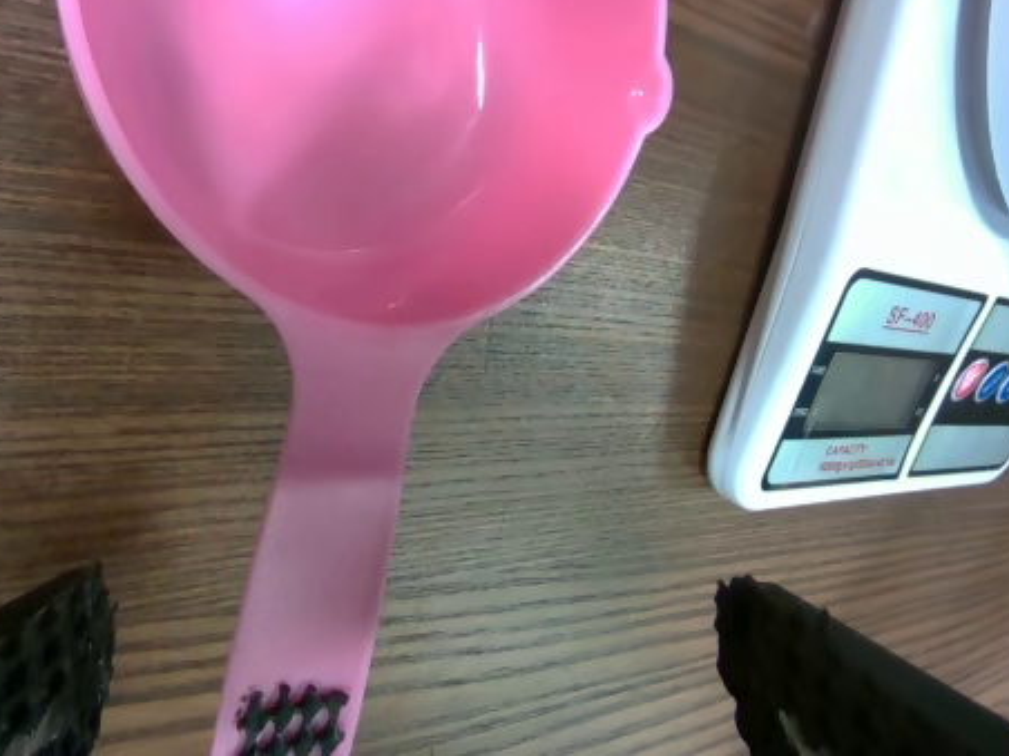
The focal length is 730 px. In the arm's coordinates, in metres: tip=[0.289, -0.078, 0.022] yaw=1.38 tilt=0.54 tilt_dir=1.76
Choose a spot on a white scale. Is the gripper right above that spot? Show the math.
White scale: at (969, 206)
Going straight down, the gripper lands at: (407, 593)
Offset right in the image ~ 0.153 m
Offset up in the image ~ 0.049 m
Image right, in the arm's axes = (cos(yaw), sin(yaw)) = (cos(1.38), sin(1.38)) = (0.190, 0.982)
Image up, in the arm's axes = (-sin(yaw), cos(yaw)) = (-0.982, 0.190)
Move = offset right * image right + offset up * image up = 0.153 * (0.190, 0.982) + 0.049 * (-0.982, 0.190) = (-0.019, 0.160) m
New position = tip + move = (0.289, -0.078) + (-0.019, 0.160) = (0.270, 0.082) m
Distance to move = sqrt((-0.019)**2 + 0.160**2) = 0.161 m
Lined up (within 0.02 m)? 0.161 >= 0.02, so no
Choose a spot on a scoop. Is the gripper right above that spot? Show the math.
Scoop: at (378, 112)
Going straight down, the gripper lands at: (407, 593)
Offset right in the image ~ 0.009 m, after correcting for the viewing angle (in raw pixels, the point is left of the landing spot)
Offset up in the image ~ 0.065 m
Image right, in the arm's axes = (cos(yaw), sin(yaw)) = (cos(1.38), sin(1.38)) = (0.190, 0.982)
Image up, in the arm's axes = (-sin(yaw), cos(yaw)) = (-0.982, 0.190)
Move = offset right * image right + offset up * image up = 0.009 * (0.190, 0.982) + 0.065 * (-0.982, 0.190) = (-0.062, 0.021) m
New position = tip + move = (0.289, -0.078) + (-0.062, 0.021) = (0.227, -0.057) m
Distance to move = sqrt((-0.062)**2 + 0.021**2) = 0.065 m
Lined up (within 0.02 m)? 0.065 >= 0.02, so no
